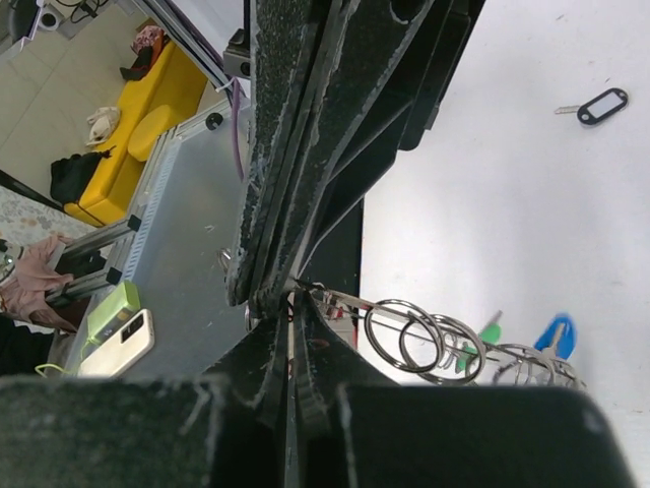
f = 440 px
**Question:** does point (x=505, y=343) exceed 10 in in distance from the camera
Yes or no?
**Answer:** Yes

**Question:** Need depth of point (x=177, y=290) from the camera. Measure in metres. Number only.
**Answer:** 0.673

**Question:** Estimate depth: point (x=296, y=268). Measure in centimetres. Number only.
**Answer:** 11.4

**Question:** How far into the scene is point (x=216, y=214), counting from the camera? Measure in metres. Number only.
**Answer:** 0.727

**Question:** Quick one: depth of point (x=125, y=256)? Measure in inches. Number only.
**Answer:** 32.6

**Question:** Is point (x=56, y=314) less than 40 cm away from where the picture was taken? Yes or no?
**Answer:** No

